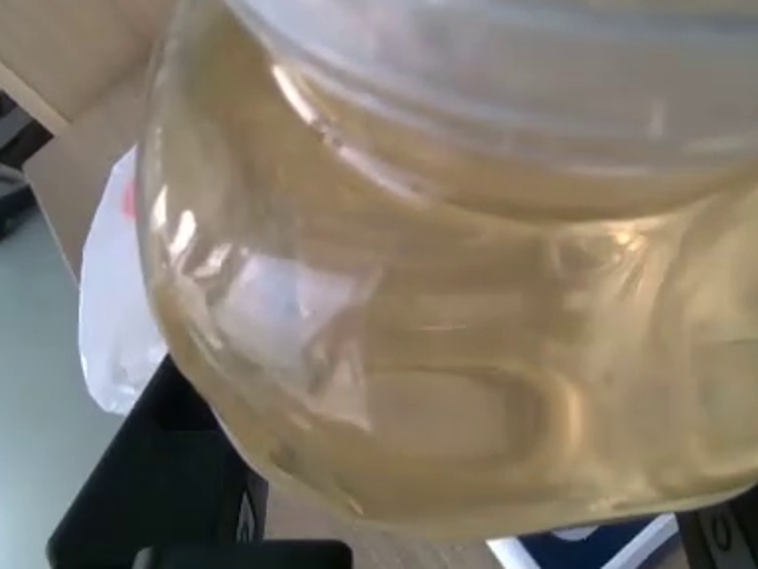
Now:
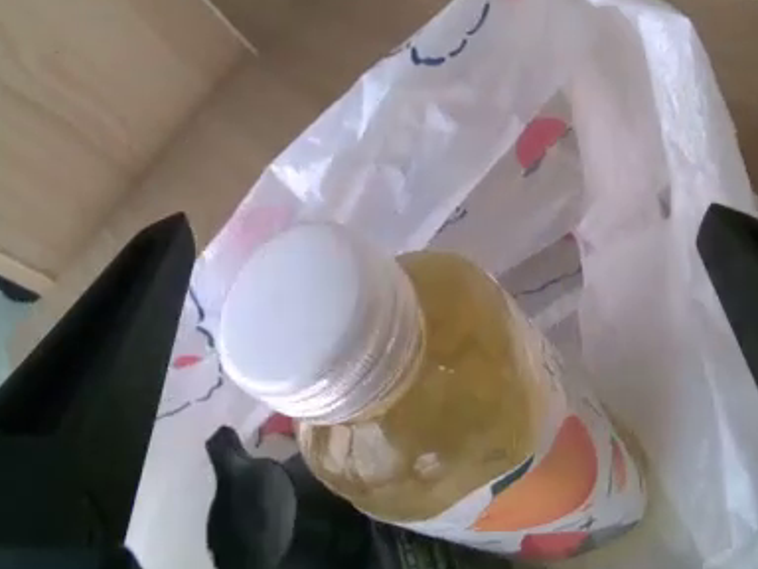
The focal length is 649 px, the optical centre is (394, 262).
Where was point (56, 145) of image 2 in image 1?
[93, 5]
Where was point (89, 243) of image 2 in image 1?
[106, 93]
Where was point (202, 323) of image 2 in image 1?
hidden
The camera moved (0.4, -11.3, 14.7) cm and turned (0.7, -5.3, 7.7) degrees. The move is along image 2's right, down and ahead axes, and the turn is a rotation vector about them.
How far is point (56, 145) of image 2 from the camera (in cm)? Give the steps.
Same point in image 1: (93, 5)
Lens distortion: small
Corrected for the turn = (93, 5) rotated by (-0.7, 5.3, -7.7) degrees = (135, 61)
Parallax in y = 61 - 145 = -84 px
Pixels from centre = 61 - 262 = -201 px
Depth = (focal length * move down - pixels from centre * move ahead) / parallax = (649 * (-11.3) - (-201) * 14.7) / (-84) = (-7333.7 - (-2954.7)) / (-84) = -4379 / (-84) = 52.1 cm
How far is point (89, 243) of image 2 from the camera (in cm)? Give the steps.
Same point in image 1: (106, 93)
Lens distortion: small
Corrected for the turn = (106, 93) rotated by (-0.7, 5.3, -7.7) degrees = (157, 142)
Parallax in y = 142 - 243 = -101 px
Pixels from centre = 142 - 262 = -120 px
Depth = (focal length * move down - pixels from centre * move ahead) / parallax = (649 * (-11.3) - (-120) * 14.7) / (-101) = (-7333.7 - (-1764)) / (-101) = -5569.7 / (-101) = 55.1 cm
